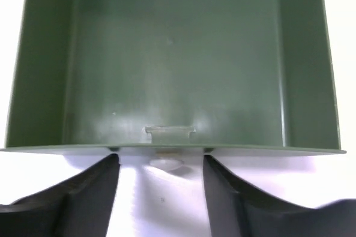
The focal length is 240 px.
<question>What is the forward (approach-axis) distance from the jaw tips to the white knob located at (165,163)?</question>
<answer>1.6 cm</answer>
